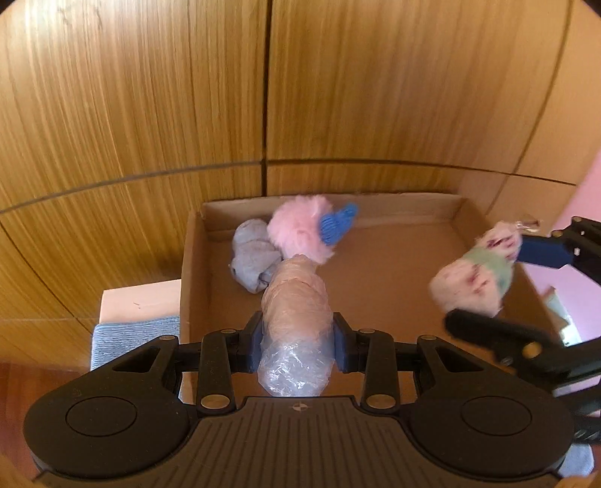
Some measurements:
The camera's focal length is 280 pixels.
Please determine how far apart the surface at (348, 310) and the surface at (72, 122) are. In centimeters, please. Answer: Approx. 29.3 centimeters
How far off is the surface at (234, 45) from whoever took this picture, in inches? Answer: Approx. 5.8 inches
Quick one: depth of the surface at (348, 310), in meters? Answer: Approx. 0.259 meters
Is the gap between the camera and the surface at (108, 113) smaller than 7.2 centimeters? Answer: No
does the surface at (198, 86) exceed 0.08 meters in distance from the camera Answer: Yes
